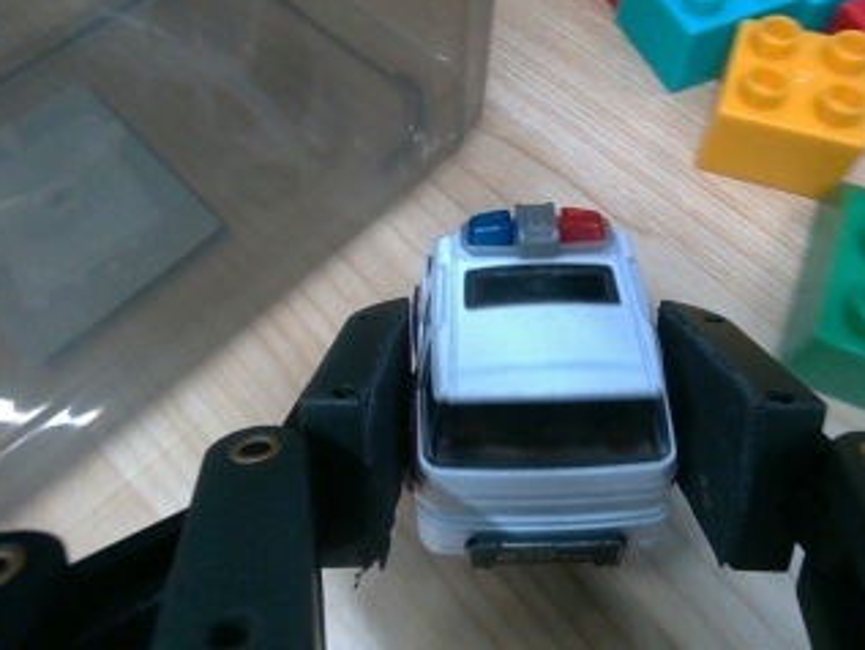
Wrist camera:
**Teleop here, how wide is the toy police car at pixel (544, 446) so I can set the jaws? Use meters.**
The toy police car at pixel (544, 446): about 0.033 meters.

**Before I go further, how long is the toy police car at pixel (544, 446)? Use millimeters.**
It measures roughly 52 millimeters.

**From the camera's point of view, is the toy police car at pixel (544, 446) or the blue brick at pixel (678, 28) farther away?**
The blue brick is further away.

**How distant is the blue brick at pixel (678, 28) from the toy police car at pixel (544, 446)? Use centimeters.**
I'd say 11.9 centimeters.

